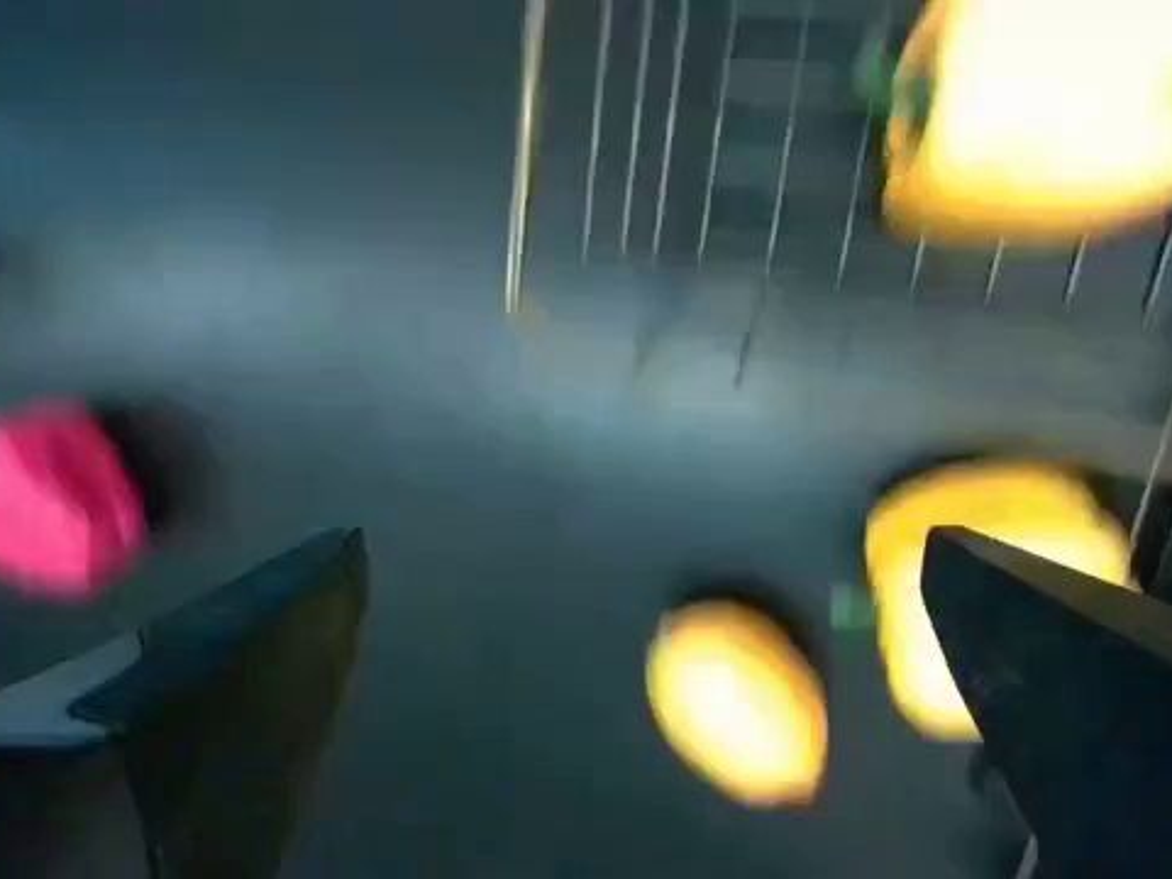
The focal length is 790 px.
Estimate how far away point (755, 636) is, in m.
0.311
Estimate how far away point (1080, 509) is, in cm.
27.4
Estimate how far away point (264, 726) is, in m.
0.078
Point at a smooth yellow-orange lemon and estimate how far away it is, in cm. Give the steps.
Pixel: (736, 697)
Edges: (650, 704), (824, 704)
Apparent size = 824 - 650 = 174 px
Real size ≈ 6.7 cm
Depth = focal length * real size / apparent size = 790 * 6.7 / 174 = 30.4 cm
